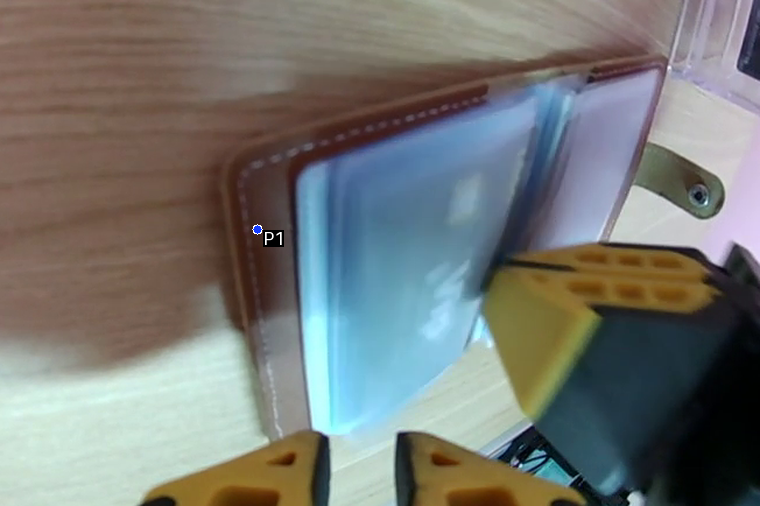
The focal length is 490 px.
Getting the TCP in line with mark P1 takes 0.02 m left and 0.04 m up.
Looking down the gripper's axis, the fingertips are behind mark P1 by 0.02 m.
